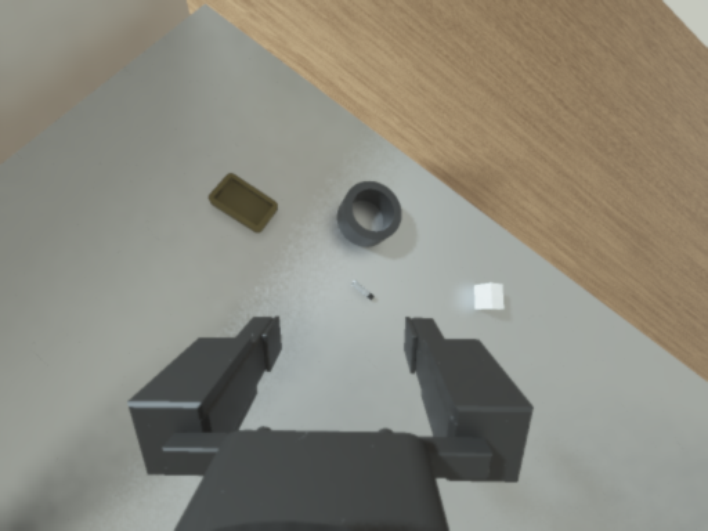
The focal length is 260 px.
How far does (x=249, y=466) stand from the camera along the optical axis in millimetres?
62

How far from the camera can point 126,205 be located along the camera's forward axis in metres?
0.385

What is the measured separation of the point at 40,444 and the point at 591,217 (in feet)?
8.301

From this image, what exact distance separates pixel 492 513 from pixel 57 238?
80.0 centimetres

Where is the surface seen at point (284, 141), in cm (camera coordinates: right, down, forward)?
(-12.6, -22.3, 47.6)

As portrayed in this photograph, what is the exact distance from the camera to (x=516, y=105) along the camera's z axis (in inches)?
70.21

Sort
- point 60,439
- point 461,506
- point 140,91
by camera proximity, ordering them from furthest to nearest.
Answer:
point 461,506
point 140,91
point 60,439

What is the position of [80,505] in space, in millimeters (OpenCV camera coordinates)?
(-324, 285, 314)

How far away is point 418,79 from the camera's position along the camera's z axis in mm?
1566

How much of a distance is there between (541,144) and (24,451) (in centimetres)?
244.2

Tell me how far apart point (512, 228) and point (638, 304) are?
109.7 cm

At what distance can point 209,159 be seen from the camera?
16.99 inches

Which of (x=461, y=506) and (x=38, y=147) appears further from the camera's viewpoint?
(x=461, y=506)

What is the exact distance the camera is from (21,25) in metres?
0.337

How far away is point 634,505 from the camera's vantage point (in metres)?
0.554

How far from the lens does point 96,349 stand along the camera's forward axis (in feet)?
1.131
